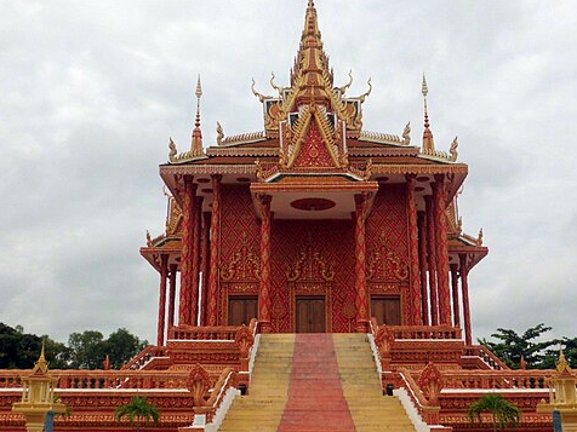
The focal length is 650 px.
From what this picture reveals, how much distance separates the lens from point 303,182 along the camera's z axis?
2053 centimetres

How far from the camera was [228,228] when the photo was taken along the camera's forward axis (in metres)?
24.1

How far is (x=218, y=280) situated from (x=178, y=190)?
4.23 metres

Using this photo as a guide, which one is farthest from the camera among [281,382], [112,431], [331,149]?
[331,149]

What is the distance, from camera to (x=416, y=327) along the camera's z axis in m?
17.4

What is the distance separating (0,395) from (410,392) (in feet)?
28.0

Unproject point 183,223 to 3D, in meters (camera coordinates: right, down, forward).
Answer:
(-4.02, 0.28, 25.01)

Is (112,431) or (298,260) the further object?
(298,260)

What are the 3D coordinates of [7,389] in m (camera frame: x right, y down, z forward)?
(-5.89, 3.64, 13.78)

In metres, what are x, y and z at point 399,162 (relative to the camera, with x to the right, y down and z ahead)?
(4.04, -1.94, 23.51)

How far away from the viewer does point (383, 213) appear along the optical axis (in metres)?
24.3

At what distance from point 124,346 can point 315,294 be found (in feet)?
156

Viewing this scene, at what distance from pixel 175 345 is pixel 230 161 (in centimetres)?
839

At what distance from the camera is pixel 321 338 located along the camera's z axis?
19.0 metres

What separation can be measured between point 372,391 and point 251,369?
319 centimetres

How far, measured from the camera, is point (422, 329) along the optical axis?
1755 cm

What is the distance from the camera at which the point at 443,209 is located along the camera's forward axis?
966 inches

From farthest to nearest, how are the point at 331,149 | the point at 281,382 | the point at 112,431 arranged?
1. the point at 331,149
2. the point at 281,382
3. the point at 112,431

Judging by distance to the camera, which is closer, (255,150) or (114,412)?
(114,412)

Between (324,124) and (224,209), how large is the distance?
200 inches

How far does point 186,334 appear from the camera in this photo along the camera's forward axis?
1819 centimetres

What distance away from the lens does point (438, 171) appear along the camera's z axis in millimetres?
22875

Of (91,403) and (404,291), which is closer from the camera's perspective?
(91,403)
